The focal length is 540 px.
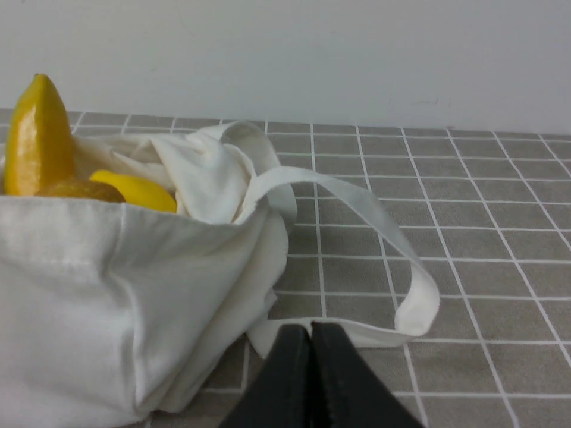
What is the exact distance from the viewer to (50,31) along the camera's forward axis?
1.775 ft

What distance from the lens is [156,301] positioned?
0.264 m

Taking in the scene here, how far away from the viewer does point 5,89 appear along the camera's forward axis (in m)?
0.581

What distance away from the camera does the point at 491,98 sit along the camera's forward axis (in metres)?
0.585

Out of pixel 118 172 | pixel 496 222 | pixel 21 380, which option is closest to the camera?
pixel 21 380

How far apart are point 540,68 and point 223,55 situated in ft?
1.069

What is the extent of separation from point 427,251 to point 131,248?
0.815 ft

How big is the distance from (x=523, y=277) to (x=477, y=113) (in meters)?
0.251

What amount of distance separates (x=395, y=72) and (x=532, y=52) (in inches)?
5.35

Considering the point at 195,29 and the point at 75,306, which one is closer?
the point at 75,306

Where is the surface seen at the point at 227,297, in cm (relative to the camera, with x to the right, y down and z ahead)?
(-3.4, 4.9, 31.3)

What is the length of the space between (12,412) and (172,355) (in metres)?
0.079

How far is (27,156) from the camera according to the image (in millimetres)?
308

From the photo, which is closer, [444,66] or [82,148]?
[82,148]

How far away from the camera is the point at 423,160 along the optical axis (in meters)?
0.544

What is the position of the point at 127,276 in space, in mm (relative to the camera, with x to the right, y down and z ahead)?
(-77, 30, 264)

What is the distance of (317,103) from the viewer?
59.1 centimetres

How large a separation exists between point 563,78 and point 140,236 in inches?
19.48

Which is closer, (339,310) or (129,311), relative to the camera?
(129,311)

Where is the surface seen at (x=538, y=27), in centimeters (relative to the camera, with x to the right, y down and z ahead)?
(24.6, -18.2, 53.0)

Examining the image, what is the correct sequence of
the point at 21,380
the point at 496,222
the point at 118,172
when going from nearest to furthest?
the point at 21,380, the point at 118,172, the point at 496,222

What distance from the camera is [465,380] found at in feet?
1.062

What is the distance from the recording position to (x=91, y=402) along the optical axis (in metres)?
0.264
